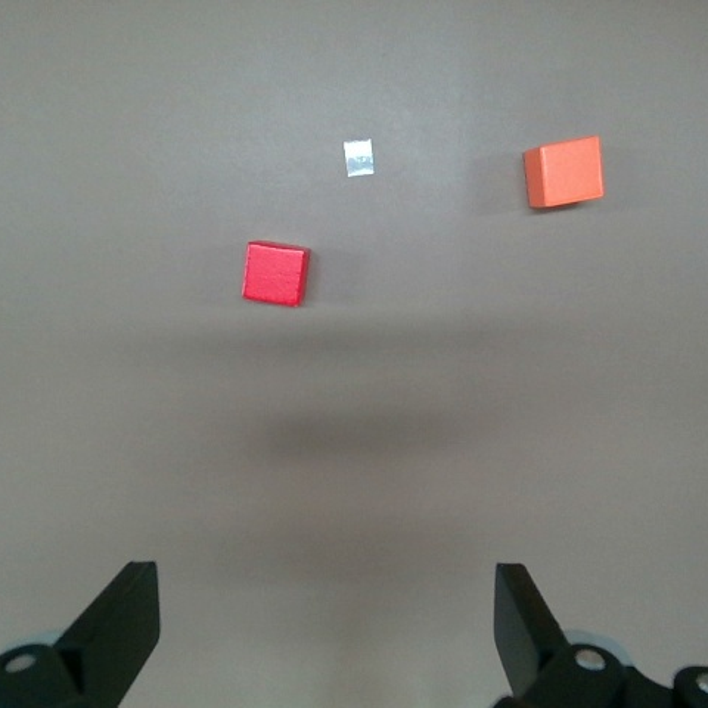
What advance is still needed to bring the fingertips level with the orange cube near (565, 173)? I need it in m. 0.318 m
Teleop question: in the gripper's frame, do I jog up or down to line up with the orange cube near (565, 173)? up
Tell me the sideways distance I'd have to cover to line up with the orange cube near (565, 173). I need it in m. 0.174 m to the right
